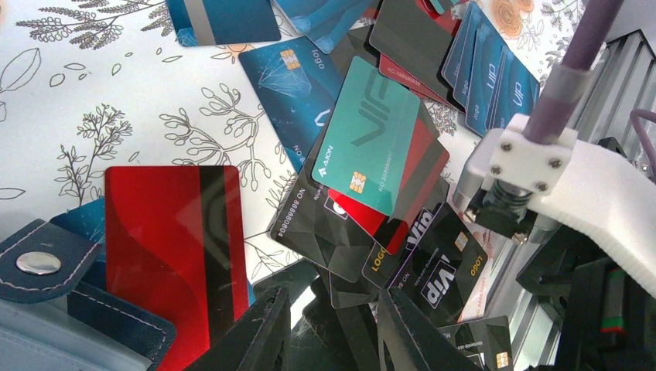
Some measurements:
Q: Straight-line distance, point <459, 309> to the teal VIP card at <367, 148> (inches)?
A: 4.5 in
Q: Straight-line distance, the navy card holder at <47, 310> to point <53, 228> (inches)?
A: 1.1 in
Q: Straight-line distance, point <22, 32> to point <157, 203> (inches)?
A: 3.3 in
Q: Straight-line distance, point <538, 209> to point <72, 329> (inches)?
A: 6.5 in
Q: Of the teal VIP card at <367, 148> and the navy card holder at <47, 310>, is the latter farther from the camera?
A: No
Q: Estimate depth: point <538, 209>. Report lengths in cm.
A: 11.6 cm
